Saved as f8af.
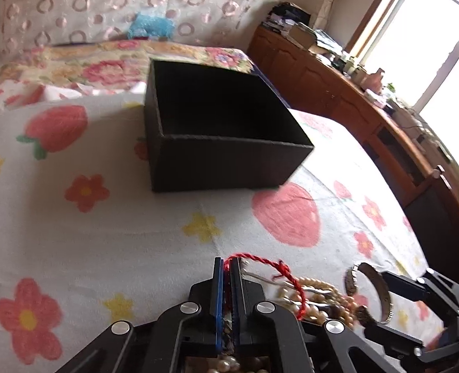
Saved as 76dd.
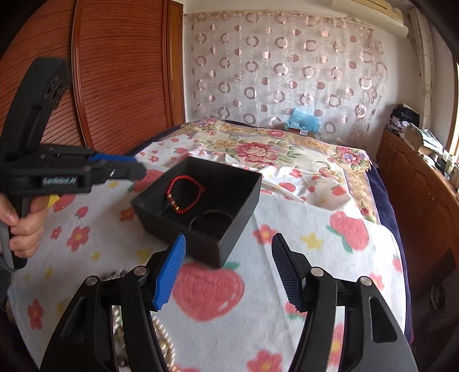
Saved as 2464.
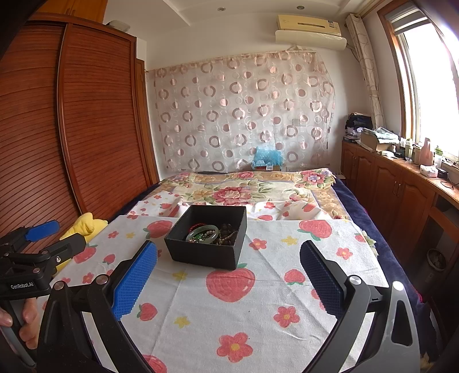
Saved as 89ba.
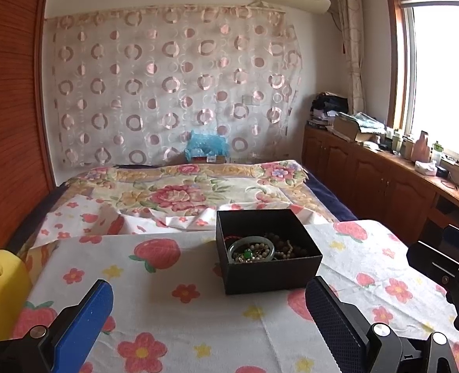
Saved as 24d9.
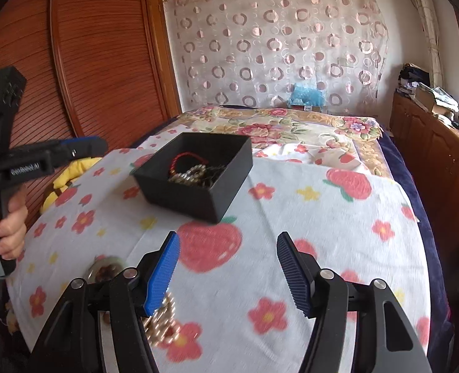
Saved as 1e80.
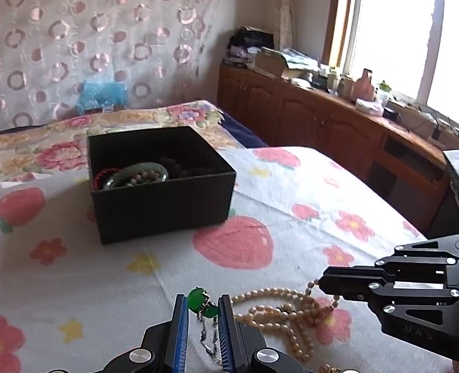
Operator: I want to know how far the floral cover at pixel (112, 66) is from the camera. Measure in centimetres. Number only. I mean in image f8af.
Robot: 79.2
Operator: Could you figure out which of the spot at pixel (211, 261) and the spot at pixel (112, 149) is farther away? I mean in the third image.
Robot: spot at pixel (112, 149)
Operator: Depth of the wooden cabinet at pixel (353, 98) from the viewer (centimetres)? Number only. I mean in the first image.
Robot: 114.5
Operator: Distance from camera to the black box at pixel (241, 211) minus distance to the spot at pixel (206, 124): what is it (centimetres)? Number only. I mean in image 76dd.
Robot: -112.6
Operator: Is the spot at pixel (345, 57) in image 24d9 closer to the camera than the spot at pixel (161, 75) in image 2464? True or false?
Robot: True
